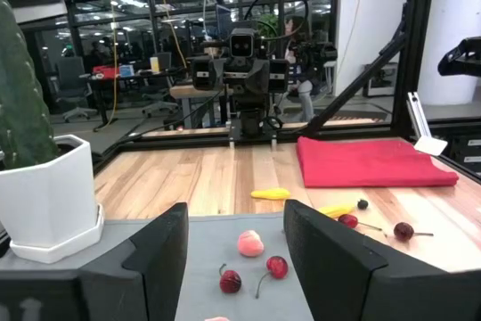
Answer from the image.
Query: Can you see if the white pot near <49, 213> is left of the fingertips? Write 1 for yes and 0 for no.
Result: 1
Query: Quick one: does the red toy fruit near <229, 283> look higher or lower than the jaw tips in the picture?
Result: lower
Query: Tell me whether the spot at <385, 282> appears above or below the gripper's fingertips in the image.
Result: below
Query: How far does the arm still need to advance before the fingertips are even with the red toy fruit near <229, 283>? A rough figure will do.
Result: 15 centimeters
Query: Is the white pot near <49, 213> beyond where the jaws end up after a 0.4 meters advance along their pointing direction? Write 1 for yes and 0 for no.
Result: 0
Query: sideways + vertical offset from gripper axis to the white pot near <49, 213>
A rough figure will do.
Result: 21 centimeters left; 13 centimeters down
